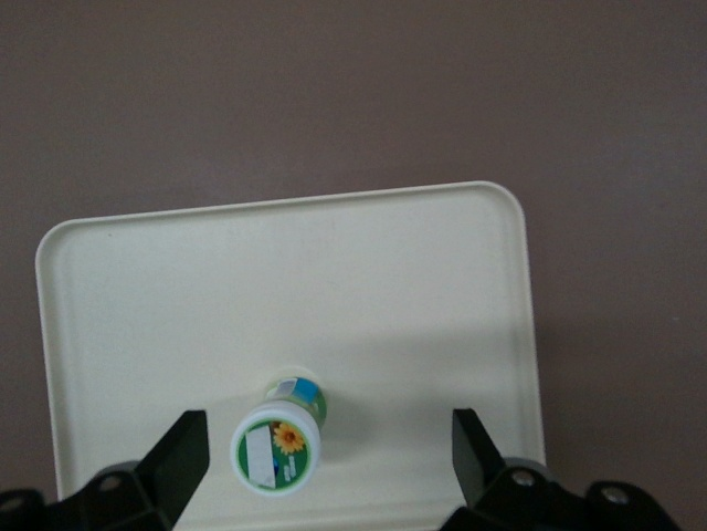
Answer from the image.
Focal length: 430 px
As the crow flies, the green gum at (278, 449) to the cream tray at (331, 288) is 0.13 meters.
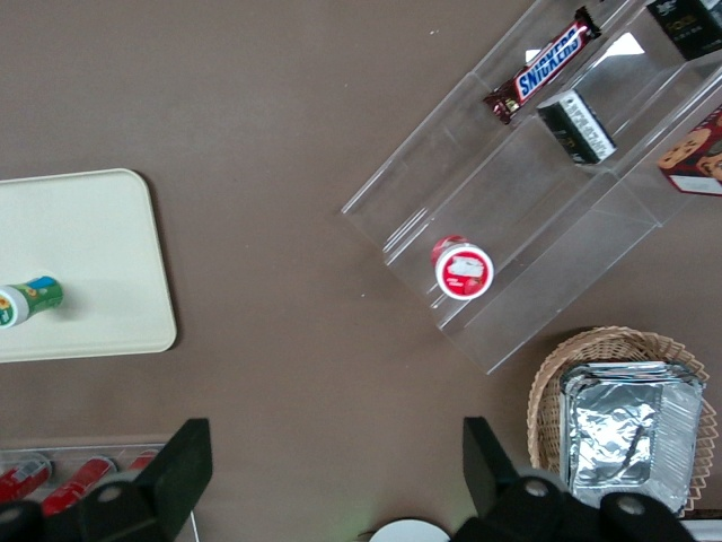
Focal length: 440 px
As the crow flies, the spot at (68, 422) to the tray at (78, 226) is 0.32 meters.
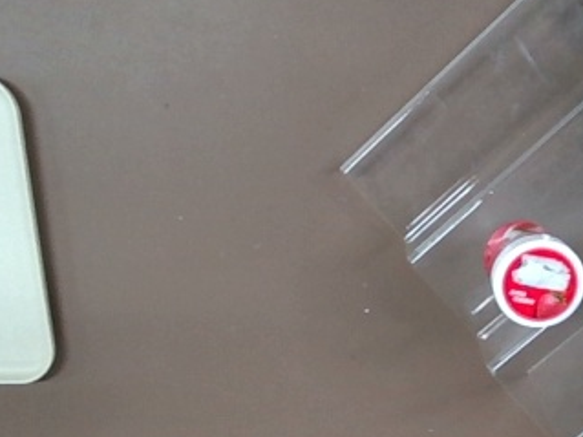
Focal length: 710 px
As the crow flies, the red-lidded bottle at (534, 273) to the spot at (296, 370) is 0.27 meters.
